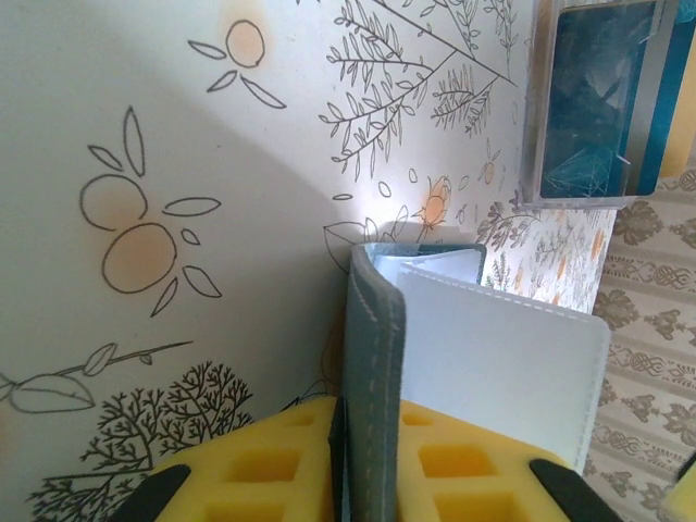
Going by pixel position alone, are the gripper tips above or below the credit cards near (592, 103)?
Below.

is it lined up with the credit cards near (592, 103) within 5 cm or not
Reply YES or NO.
NO.

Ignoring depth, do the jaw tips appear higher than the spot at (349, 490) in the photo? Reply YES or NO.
YES.

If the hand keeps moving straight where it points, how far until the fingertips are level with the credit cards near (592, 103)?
13.9 cm.

